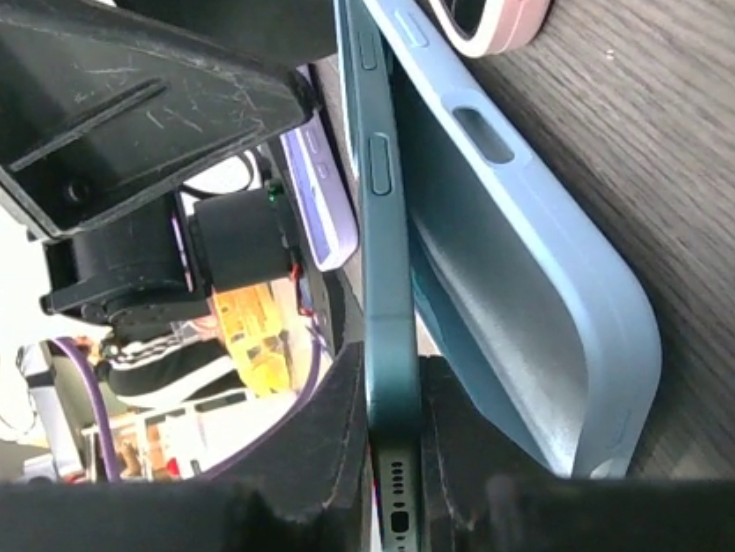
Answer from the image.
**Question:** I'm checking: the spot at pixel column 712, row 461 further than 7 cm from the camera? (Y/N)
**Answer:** Y

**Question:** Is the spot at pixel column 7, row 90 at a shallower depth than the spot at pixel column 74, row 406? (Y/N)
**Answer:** Y

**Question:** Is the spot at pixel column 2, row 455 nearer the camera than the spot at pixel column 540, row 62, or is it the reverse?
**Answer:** The spot at pixel column 540, row 62

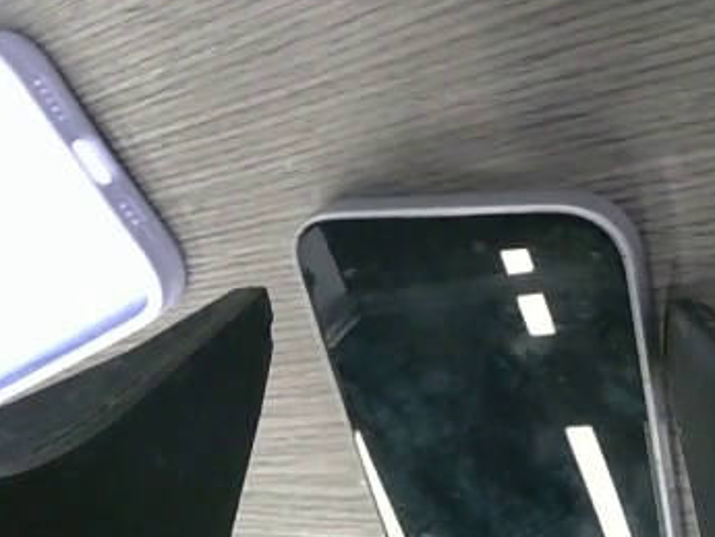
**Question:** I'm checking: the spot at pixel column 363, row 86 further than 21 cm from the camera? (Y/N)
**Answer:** N

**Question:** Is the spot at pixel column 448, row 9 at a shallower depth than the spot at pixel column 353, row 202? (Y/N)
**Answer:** Y

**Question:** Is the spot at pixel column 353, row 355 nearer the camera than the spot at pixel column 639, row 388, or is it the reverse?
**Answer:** The spot at pixel column 639, row 388

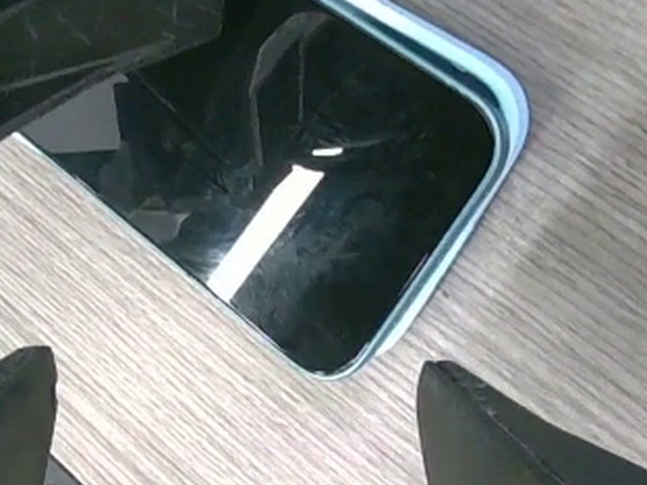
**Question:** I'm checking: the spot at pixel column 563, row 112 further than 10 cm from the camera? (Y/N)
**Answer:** Y

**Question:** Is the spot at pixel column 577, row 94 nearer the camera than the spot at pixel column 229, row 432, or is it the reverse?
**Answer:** The spot at pixel column 577, row 94

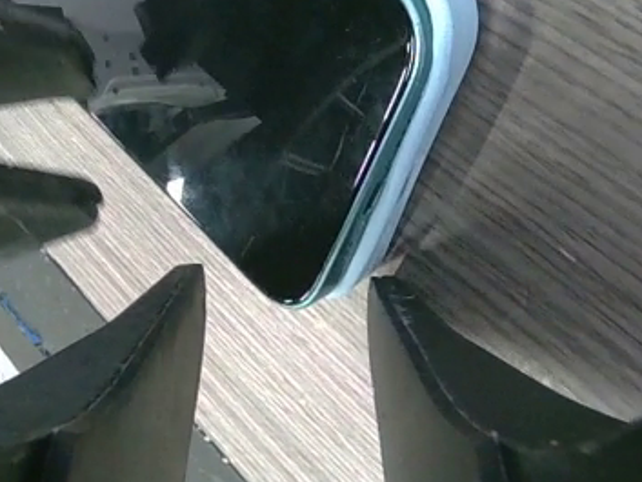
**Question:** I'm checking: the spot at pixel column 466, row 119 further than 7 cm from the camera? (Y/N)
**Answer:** Y

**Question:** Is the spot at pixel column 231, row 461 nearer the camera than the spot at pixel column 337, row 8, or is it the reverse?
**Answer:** The spot at pixel column 337, row 8

